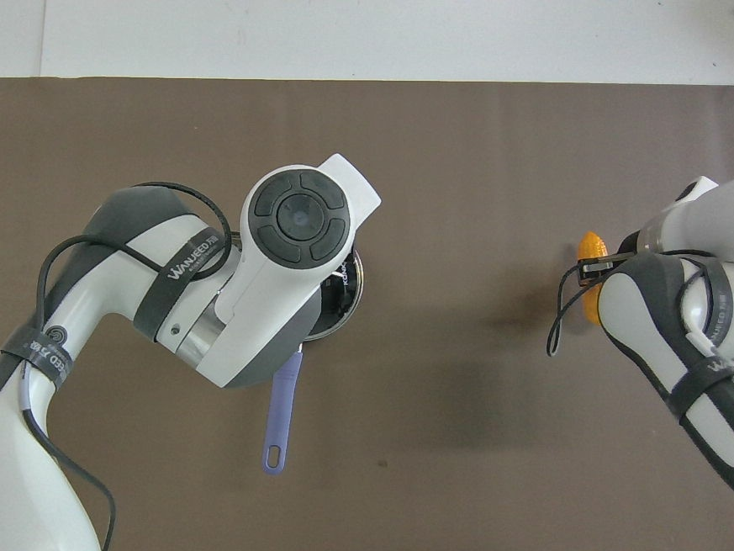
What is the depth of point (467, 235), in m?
0.897
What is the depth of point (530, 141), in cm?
92.3
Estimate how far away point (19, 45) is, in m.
0.936
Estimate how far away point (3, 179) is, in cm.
89.7
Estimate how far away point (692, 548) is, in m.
0.835
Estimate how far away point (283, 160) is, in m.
0.918
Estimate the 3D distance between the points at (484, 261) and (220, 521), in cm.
56.0
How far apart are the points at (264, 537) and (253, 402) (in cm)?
19.2
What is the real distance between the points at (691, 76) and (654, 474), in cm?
63.7
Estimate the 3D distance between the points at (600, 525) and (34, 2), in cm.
120.2
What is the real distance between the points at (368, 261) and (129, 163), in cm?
40.5
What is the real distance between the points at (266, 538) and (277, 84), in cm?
70.1
